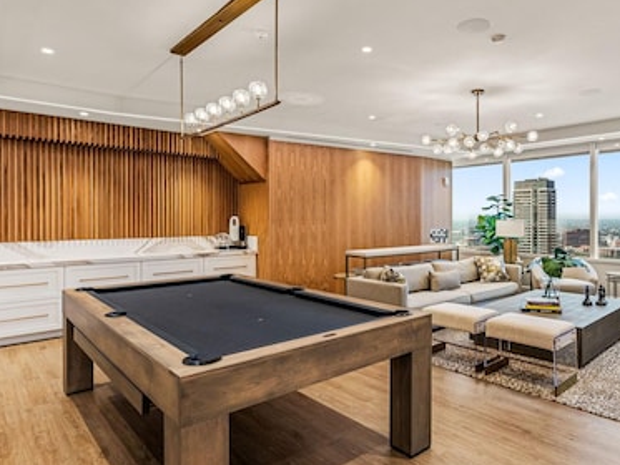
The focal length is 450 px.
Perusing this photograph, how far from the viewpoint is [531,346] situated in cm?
373

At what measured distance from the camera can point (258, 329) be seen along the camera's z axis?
252 centimetres

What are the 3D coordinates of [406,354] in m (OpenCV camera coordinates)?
(0.58, 0.72, 2.59)

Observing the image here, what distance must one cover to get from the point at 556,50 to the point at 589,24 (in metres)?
0.53

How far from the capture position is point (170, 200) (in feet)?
22.4

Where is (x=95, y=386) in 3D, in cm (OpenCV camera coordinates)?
(-174, 128, 400)

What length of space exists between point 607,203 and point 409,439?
6.32 m

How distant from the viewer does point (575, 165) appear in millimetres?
7255

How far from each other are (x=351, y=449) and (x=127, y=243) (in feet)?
15.7

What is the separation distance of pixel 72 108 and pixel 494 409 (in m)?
5.26

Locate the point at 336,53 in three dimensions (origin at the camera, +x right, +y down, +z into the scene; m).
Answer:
(0.25, -1.53, 3.82)

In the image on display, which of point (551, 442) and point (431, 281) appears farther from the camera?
point (431, 281)

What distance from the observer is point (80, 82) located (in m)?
4.89

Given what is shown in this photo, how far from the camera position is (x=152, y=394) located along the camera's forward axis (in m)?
1.98

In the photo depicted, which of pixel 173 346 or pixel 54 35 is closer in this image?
pixel 173 346

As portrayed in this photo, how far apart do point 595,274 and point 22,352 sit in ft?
24.4

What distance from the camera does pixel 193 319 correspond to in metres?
2.84

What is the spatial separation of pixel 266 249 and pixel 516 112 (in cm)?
394

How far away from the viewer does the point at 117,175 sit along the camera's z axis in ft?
21.0

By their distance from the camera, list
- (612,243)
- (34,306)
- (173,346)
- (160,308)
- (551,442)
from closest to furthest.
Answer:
(173,346) < (551,442) < (160,308) < (34,306) < (612,243)

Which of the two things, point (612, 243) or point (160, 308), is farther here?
point (612, 243)

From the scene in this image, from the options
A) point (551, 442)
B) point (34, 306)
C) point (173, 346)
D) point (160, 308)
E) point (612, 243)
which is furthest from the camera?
point (612, 243)

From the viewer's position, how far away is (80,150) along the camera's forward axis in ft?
20.1
